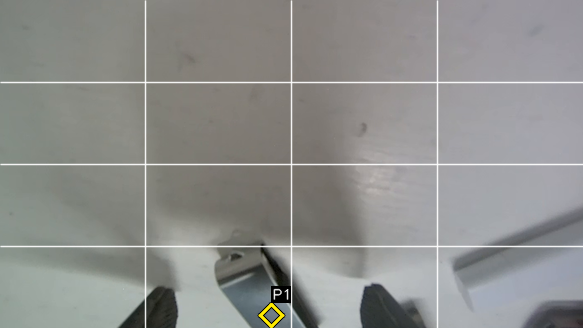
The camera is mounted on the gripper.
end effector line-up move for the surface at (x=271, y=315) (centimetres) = left: 0.1 and down: 0.5
